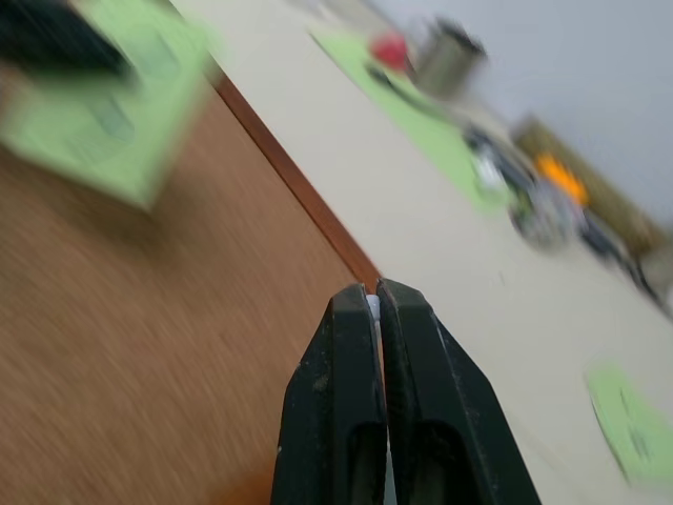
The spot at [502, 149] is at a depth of 54.8 cm.
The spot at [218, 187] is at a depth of 25.6 cm.
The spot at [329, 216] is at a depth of 28.5 cm.
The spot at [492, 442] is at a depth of 5.8 cm.
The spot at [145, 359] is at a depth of 17.6 cm.
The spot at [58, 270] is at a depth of 18.2 cm.
